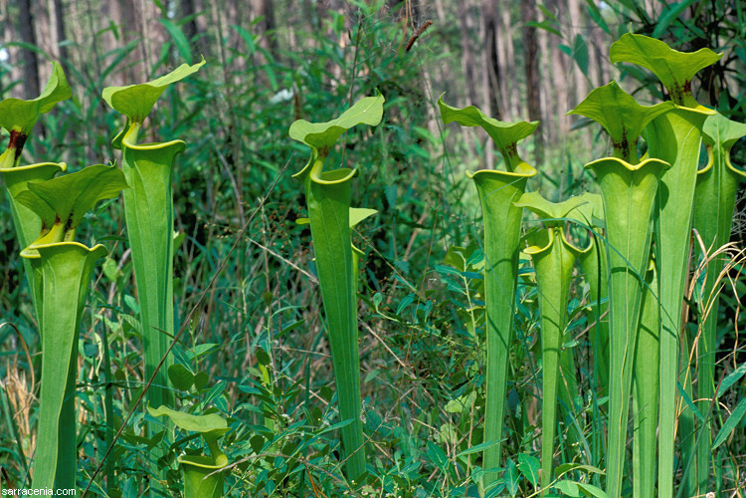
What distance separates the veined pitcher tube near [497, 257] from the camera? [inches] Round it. The distance from the camera to the veined pitcher tube near [497, 257] is 58 in.
